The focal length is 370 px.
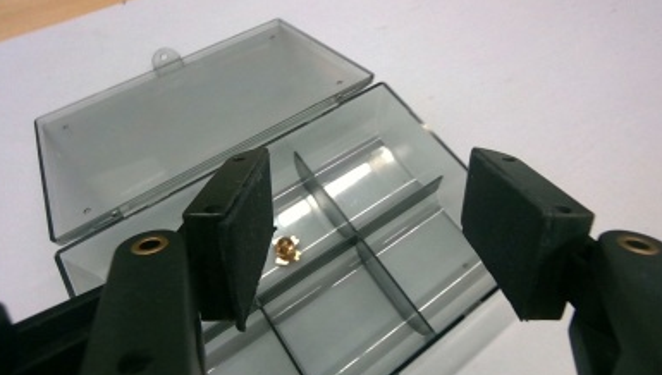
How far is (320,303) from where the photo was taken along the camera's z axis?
0.20 meters

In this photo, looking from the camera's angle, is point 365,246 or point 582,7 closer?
point 365,246

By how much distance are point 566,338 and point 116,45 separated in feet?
1.19

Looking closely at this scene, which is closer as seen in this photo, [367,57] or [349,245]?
[349,245]

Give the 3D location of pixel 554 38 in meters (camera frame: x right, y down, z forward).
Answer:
(0.187, -0.124, 0.306)

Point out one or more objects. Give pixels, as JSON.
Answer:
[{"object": "box", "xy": [391, 270]}]

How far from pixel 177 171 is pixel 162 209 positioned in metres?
0.06

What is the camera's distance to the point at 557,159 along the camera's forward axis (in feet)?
0.81

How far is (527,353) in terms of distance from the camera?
189 millimetres

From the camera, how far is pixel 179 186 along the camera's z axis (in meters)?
0.18

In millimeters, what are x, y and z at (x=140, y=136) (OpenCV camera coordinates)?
(-125, -33, 248)

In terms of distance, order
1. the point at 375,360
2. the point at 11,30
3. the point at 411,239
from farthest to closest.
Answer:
the point at 11,30, the point at 411,239, the point at 375,360

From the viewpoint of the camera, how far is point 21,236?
0.22 meters

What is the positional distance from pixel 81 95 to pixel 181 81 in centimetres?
7.0

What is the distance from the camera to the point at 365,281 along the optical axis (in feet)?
0.67

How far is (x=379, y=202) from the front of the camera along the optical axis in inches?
8.96

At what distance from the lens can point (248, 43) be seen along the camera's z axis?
0.962 ft

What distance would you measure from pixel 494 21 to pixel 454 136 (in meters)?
0.13
